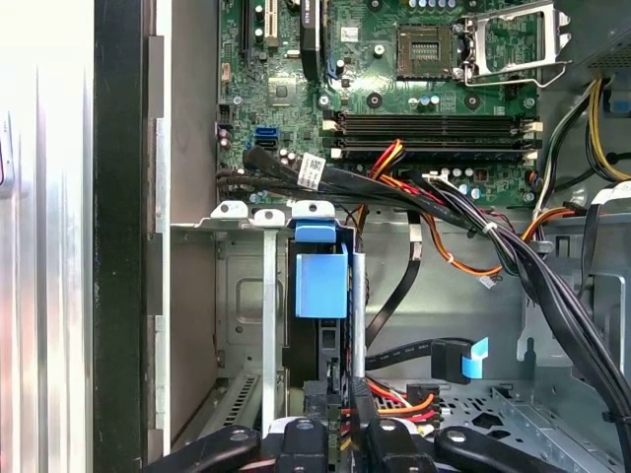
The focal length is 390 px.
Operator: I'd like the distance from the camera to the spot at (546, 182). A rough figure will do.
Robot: Its depth is about 11 inches.
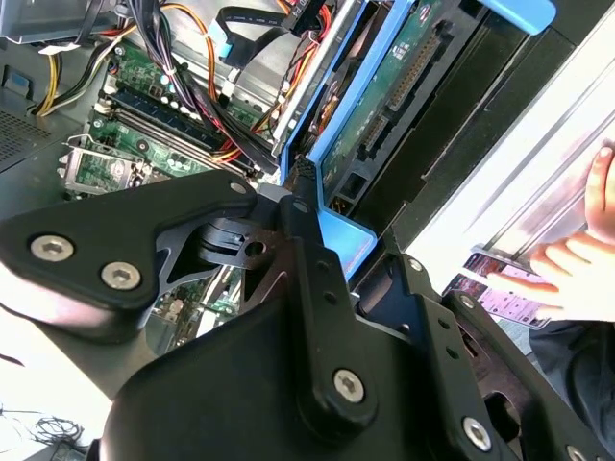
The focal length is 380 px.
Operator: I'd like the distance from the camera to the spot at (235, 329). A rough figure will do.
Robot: Its depth is about 3 inches.
